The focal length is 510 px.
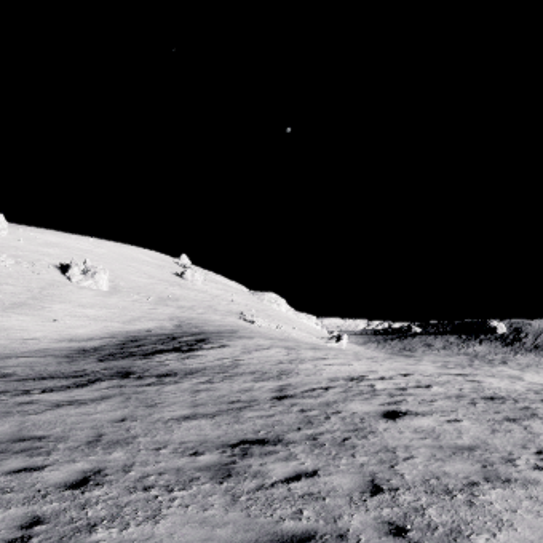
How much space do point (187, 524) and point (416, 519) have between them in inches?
107

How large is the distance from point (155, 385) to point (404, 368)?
484 inches

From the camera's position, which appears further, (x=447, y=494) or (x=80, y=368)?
(x=80, y=368)

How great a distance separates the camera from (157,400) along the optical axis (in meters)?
13.4

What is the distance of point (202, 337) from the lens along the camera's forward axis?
3589 cm

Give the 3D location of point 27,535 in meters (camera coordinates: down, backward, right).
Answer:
(2.82, -4.98, -2.58)

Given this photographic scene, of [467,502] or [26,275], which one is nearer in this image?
[467,502]

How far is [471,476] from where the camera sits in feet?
26.7

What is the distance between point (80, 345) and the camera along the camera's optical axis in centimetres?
3223

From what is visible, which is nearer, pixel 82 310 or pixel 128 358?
pixel 128 358

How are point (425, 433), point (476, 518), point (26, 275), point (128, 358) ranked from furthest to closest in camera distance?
point (26, 275)
point (128, 358)
point (425, 433)
point (476, 518)

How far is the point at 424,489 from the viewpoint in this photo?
7376 millimetres

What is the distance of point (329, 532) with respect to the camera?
5698mm

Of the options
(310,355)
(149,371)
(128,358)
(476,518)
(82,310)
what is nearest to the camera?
(476,518)

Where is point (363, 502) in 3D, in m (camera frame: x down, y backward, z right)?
(3.01, -6.71, 1.14)

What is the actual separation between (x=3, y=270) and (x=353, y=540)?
5782 cm

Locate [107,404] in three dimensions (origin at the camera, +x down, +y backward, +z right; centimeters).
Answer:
(343, -1239, -419)

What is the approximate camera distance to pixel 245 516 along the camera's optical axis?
596cm

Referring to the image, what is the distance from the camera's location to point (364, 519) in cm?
613

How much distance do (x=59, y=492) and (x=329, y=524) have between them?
11.3ft

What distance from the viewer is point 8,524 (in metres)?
5.20

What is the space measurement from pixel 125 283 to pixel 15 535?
64.1 meters

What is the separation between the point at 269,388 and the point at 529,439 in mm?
6967
